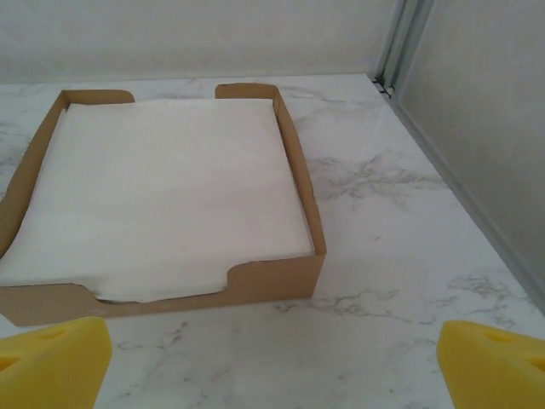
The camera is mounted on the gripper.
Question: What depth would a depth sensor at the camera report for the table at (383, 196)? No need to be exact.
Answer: Maybe 0.33 metres.

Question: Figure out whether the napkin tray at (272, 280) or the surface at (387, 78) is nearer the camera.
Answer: The napkin tray at (272, 280), it seems.

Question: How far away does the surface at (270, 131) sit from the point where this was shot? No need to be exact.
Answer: That's 0.32 metres.

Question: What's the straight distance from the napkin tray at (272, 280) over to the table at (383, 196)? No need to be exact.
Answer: They're about 0.16 metres apart.

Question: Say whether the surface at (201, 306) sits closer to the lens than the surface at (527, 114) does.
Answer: Yes

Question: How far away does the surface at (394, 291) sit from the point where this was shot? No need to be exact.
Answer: Its depth is about 0.26 metres.

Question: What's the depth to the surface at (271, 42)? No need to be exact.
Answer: I'd estimate 0.47 metres.

